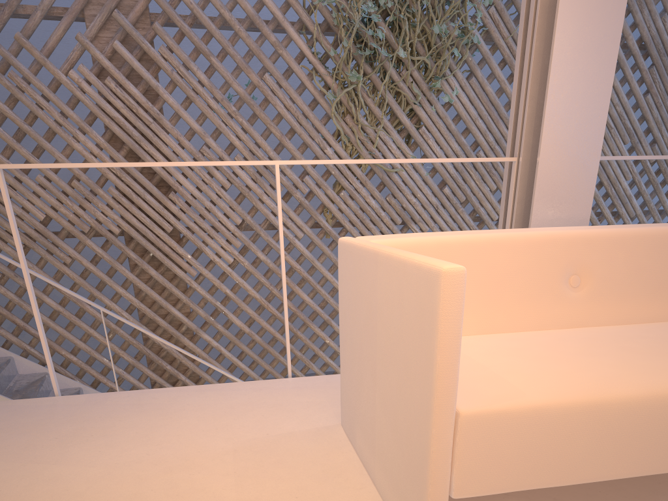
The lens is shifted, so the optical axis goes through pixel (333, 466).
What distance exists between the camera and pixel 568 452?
615 millimetres

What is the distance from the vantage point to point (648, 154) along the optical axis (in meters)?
2.95

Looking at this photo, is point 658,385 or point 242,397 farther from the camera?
point 242,397

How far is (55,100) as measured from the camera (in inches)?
82.6

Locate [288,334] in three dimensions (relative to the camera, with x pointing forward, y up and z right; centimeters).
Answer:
(134, 33, -11)

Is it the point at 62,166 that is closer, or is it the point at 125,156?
the point at 62,166

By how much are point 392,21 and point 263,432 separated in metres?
2.36

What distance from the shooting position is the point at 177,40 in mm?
2181

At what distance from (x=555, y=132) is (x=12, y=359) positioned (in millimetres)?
2286

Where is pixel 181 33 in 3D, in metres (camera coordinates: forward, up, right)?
(2.17, 1.75, -0.62)

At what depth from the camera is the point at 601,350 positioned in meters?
0.73

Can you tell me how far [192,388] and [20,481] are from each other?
0.51m

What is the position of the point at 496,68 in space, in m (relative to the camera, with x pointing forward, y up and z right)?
(2.53, 1.87, 0.77)

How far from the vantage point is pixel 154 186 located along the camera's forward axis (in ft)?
7.62

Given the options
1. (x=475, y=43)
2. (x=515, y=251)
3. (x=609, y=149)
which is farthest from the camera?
(x=609, y=149)

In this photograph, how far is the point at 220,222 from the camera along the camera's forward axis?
251 cm

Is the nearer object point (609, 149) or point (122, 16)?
point (122, 16)

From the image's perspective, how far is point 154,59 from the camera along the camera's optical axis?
2.14m

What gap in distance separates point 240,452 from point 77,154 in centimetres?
352

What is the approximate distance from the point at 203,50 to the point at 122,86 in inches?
14.0

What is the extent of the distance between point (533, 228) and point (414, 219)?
6.38ft

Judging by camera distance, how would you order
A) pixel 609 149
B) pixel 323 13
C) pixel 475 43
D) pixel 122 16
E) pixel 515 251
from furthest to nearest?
1. pixel 609 149
2. pixel 475 43
3. pixel 323 13
4. pixel 122 16
5. pixel 515 251

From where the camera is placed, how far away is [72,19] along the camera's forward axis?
81.3 inches
